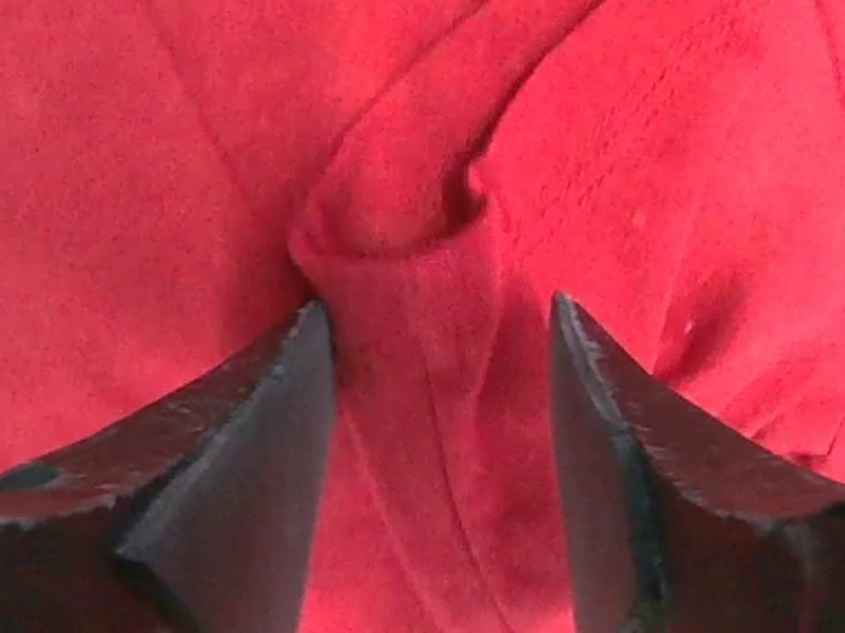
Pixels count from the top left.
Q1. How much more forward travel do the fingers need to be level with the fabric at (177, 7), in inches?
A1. 1.6 inches

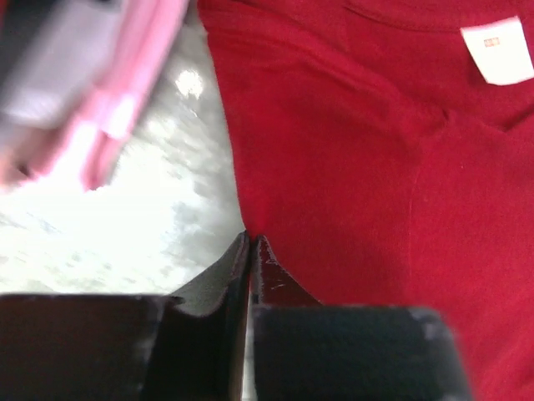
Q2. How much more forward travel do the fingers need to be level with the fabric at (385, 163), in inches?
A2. 1.3 inches

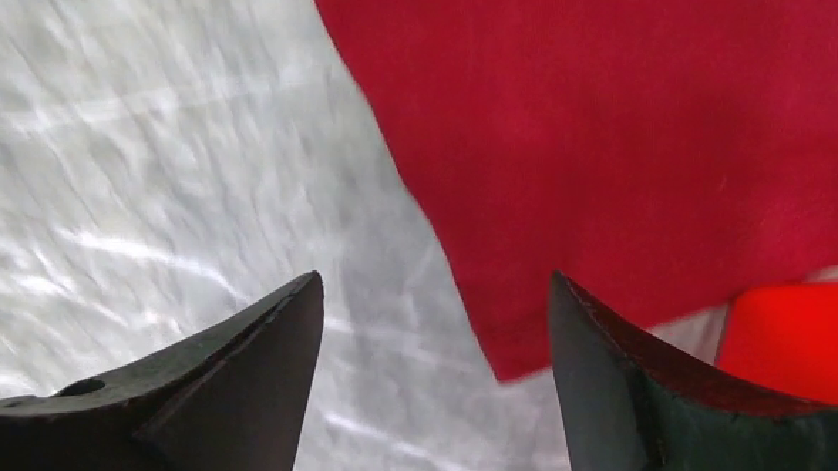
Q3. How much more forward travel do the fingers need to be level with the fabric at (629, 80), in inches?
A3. 1.3 inches

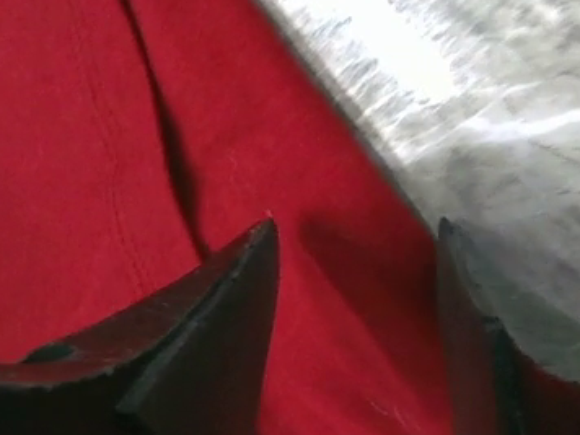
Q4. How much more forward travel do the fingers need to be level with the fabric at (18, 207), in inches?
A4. 1.6 inches

